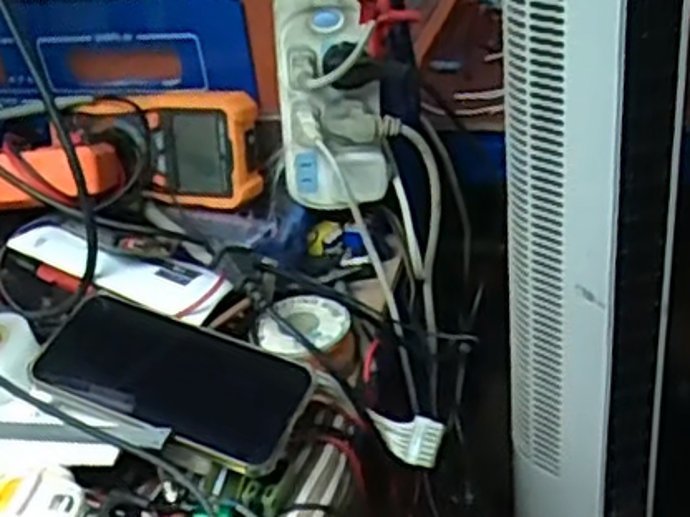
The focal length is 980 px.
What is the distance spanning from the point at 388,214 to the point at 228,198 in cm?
12.6

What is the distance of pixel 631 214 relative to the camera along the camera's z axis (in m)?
0.672

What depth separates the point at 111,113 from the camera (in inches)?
28.40

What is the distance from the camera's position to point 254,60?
2.343ft

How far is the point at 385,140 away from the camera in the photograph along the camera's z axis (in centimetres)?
69.6

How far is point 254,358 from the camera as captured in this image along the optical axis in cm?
59.5

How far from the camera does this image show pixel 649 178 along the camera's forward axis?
26.13 inches

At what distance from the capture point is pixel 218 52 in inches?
27.97

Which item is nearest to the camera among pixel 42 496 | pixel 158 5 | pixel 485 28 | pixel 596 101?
pixel 42 496

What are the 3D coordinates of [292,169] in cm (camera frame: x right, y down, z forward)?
(-3.9, -6.6, 72.7)

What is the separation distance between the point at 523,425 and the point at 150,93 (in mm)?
419

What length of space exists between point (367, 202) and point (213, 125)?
0.422ft

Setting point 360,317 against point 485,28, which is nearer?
point 360,317

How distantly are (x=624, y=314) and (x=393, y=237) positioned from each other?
182 millimetres

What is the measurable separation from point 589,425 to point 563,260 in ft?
0.533

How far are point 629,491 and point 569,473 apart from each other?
0.167ft

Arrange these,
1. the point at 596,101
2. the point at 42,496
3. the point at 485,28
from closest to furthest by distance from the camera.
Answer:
the point at 42,496
the point at 596,101
the point at 485,28

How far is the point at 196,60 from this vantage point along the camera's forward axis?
0.719 metres

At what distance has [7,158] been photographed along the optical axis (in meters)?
0.644

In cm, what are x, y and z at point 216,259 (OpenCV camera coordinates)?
(-8.7, 0.1, 65.9)

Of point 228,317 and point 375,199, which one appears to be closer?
point 228,317

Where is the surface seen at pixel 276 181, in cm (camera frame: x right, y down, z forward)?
(-5.3, -6.0, 75.6)

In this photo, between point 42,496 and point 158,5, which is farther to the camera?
point 158,5
